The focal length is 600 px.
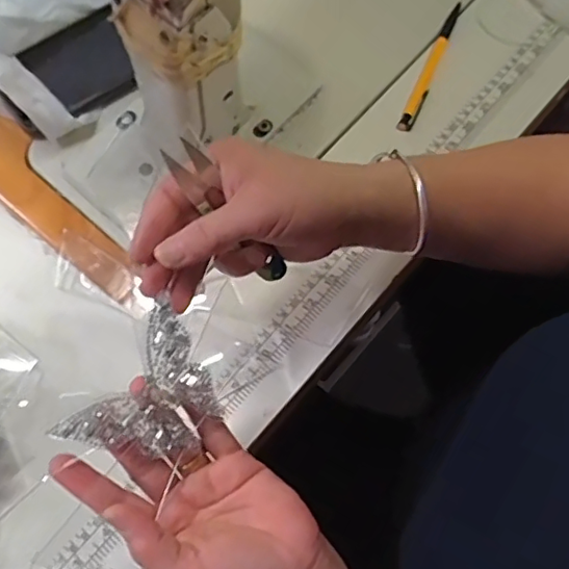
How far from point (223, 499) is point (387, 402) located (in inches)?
15.35

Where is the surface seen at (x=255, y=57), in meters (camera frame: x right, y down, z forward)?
(-0.025, -0.194, 0.518)

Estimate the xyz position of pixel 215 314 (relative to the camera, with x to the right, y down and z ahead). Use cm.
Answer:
(-5.0, 2.2, 44.5)

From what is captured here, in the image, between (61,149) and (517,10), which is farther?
(517,10)

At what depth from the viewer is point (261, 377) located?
435 millimetres

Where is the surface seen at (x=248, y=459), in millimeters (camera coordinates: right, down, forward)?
(-21, 101, 346)

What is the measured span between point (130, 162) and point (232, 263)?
18.5 centimetres

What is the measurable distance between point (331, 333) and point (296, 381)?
4.3cm

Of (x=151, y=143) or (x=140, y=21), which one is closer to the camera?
(x=140, y=21)

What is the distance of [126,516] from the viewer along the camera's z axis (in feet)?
0.968

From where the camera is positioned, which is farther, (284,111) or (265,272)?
(284,111)

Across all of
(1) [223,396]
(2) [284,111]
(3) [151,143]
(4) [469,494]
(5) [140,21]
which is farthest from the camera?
(2) [284,111]

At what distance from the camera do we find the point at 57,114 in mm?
463

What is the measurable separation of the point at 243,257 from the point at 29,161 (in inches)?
9.62

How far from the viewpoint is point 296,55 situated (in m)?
0.511

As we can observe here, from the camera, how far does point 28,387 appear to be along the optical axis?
0.440 metres

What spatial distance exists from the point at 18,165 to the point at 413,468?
0.397 meters

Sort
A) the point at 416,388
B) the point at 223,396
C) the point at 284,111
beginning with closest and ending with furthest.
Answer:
the point at 223,396
the point at 284,111
the point at 416,388

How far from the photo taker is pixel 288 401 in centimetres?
42.5

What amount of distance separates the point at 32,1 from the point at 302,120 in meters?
0.231

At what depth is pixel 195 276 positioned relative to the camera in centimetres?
33.4

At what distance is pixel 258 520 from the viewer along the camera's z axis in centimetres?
32.7

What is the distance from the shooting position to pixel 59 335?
17.97 inches
